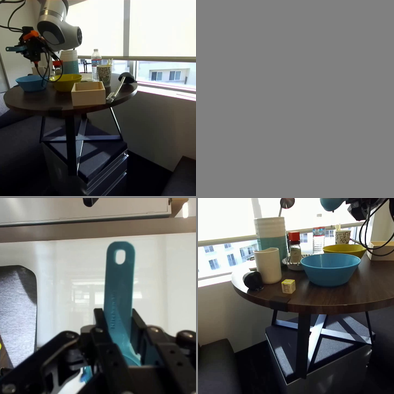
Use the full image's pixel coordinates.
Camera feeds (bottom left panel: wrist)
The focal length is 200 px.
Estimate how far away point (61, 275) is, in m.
1.343
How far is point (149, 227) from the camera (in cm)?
133.4
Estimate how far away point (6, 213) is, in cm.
169.6
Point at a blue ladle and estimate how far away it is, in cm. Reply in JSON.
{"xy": [120, 277], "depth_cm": 15.8}
